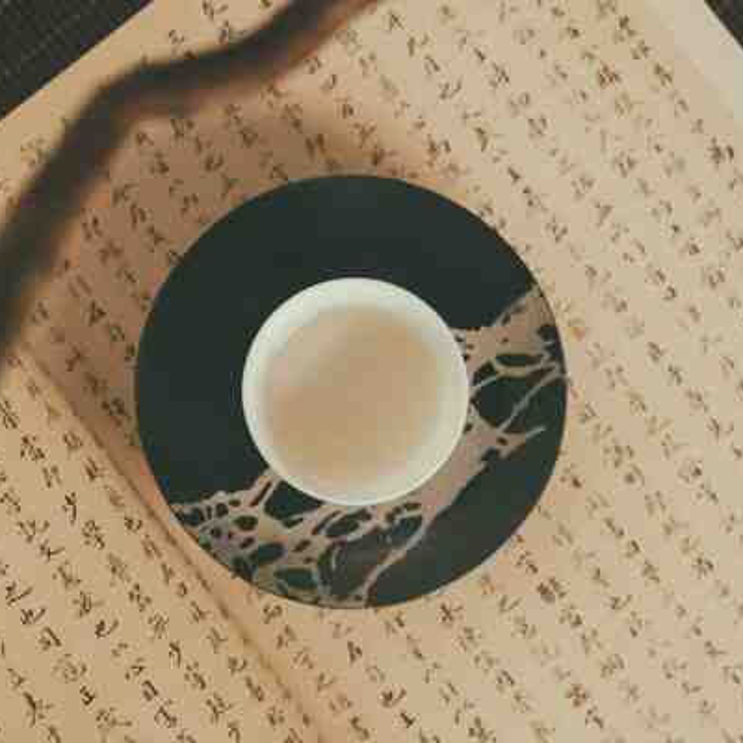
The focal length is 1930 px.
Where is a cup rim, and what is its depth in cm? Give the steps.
Pixel: (353, 298)
Edges: (260, 325), (459, 441)
Apparent size = √((459 − 260)² + (441 − 325)²) = 230 px
Physical size ≈ 6.5 cm
Distance from the camera = focal length × physical size ÷ apparent size = 1930 × 6.5 ÷ 230 = 54.5 cm
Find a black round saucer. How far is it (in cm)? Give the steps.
Pixel: (223, 441)
Edges: (290, 184), (409, 597)
Apparent size = √((409 − 290)² + (597 − 184)²) = 430 px
Physical size ≈ 12.5 cm
Distance from the camera = focal length × physical size ÷ apparent size = 1930 × 12.5 ÷ 430 = 56.1 cm
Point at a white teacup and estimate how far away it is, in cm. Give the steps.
Pixel: (355, 391)
Edges: (279, 307), (430, 476)
Apparent size = √((430 − 279)² + (476 − 307)²) = 227 px
Physical size ≈ 6.5 cm
Distance from the camera = focal length × physical size ÷ apparent size = 1930 × 6.5 ÷ 227 = 55.3 cm
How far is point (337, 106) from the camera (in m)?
0.589
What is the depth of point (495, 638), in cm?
58.1
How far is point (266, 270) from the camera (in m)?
0.567
